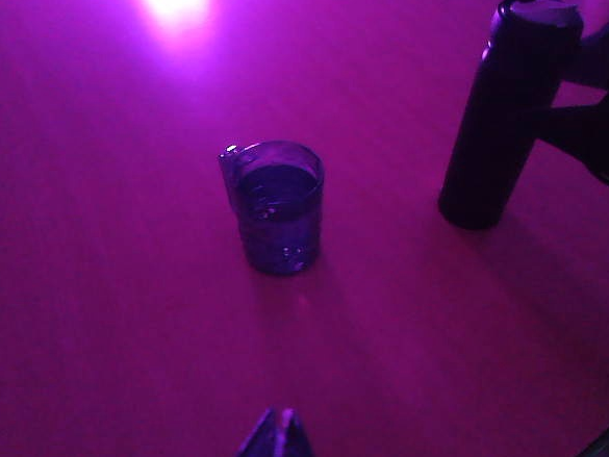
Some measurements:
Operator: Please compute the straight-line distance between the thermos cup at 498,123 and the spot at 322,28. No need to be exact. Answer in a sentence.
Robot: That's roughly 0.46 meters.
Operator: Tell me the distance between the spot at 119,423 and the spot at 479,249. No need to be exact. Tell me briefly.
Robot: Roughly 0.35 meters.
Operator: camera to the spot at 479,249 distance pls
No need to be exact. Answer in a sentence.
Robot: The spot at 479,249 sits about 0.46 meters away.
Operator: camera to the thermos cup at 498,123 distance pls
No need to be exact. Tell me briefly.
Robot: About 0.38 meters.
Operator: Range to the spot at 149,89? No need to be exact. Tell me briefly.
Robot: 0.65 meters.
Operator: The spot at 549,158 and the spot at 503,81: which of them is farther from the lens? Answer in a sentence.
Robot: I'd go with the spot at 549,158.
